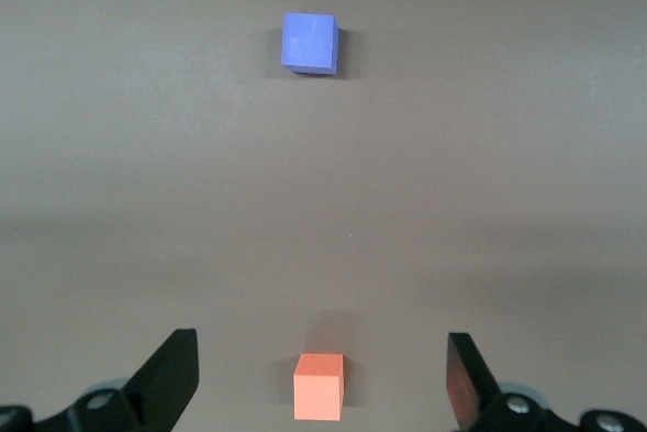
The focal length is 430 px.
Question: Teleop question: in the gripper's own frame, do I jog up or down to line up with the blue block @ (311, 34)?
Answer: It's up.

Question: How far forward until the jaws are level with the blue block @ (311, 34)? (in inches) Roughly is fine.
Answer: Around 14 inches to go.

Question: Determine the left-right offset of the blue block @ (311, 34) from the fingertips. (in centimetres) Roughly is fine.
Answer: Around 4 centimetres to the left.

